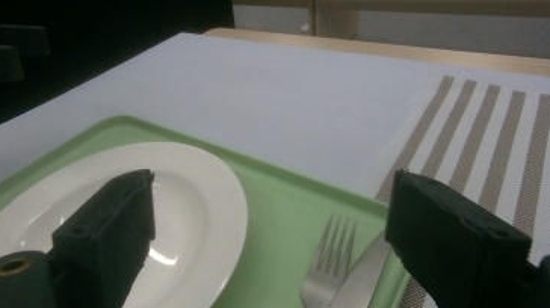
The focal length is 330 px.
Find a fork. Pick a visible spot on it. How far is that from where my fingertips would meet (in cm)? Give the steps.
Where the fingertips would meet: pixel (265, 185), depth ≈ 11.2 cm
Fork: pixel (325, 277), depth ≈ 21.5 cm
Forward = object depth - fingertip depth = 21.5 - 11.2 = 10.3 cm
Right of the fingertips ≈ 4.8 cm
Down from the fingertips ≈ 6.7 cm
Distance = √(forward² + right² + down²) = √(10.3² + 4.8² + 6.7²) = 13.2 cm
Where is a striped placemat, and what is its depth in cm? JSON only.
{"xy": [484, 144], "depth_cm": 29.5}
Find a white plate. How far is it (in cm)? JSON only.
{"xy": [198, 195], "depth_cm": 26.4}
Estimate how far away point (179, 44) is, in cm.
62.2
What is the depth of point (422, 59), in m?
0.465
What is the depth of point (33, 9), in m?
0.763
